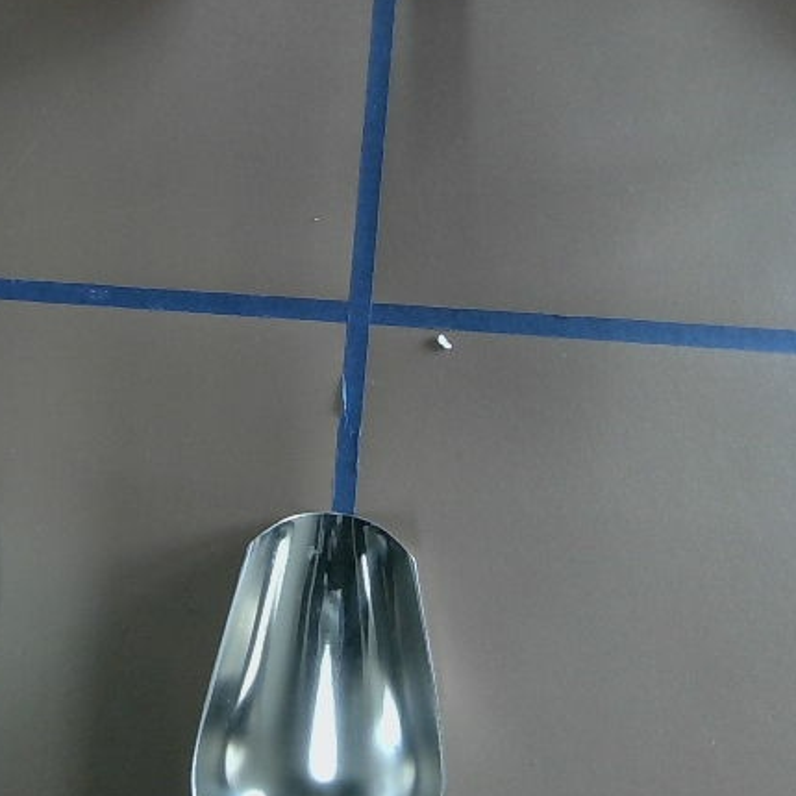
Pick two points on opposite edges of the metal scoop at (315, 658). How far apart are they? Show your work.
Physical size ~ 8.8 cm
Opposite edges: (217, 658), (430, 658)
Size in the image = 430 - 217 = 213 px
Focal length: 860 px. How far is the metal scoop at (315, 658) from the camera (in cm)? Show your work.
Depth = focal length * physical size / size in the image = 860 * 8.8 / 213 = 35.5 cm
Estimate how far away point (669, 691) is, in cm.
36.0
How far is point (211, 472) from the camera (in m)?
0.39
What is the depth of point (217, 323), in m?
0.39
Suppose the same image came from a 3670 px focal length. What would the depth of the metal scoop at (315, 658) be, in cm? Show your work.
Depth = focal length * physical size / size in the image = 3670 * 8.8 / 213 = 151.6 cm
